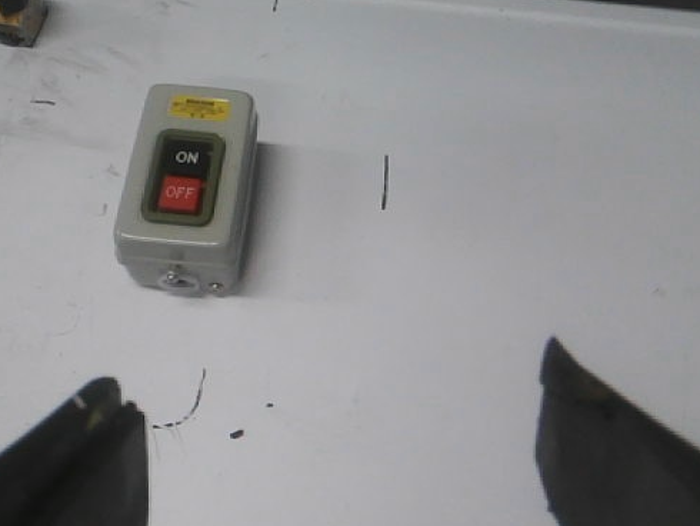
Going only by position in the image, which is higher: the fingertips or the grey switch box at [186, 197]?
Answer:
The grey switch box at [186, 197] is higher in the image.
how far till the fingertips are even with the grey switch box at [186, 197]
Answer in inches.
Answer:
Roughly 8.4 in.
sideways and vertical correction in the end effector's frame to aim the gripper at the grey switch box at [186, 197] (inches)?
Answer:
Move the gripper 2.7 in left and 1.2 in down.
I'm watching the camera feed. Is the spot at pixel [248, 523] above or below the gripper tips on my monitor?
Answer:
In the picture, the spot at pixel [248, 523] is below the gripper tips.
